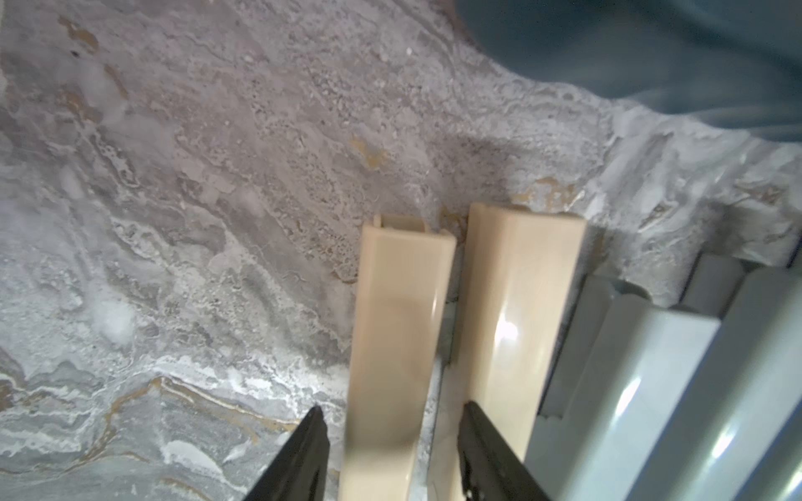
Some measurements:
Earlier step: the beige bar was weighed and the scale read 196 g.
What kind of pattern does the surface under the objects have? A veined, marble-like pattern
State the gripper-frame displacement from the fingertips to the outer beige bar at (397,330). Right by 0.1 centimetres, up by 3.1 centimetres and forward by 0.3 centimetres.
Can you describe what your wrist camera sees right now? I see a grey marbled surface with white and tan veins. Two long beige bars lie near the middle, with glossy grey bars to their right, and my two dark gripper fingers reach in from the bottom edge. Part of a dark blue-grey object shows at the top right.
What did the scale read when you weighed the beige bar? 196 g
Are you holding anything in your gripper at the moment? No, my fingers are open on either side of a beige bar, and I don't appear to be gripping it.
